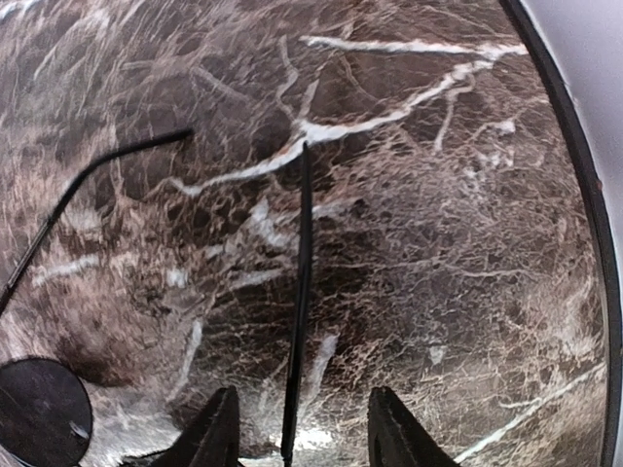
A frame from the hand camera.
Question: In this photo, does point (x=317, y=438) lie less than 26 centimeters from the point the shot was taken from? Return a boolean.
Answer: true

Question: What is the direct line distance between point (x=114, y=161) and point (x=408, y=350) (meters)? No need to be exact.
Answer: 0.15 meters

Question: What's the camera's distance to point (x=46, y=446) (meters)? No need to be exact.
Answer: 0.12 meters

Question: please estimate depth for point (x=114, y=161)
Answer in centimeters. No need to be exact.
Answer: 13 centimeters

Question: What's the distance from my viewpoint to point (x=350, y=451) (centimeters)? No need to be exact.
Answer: 12 centimeters

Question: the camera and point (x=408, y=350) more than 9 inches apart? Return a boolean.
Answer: false

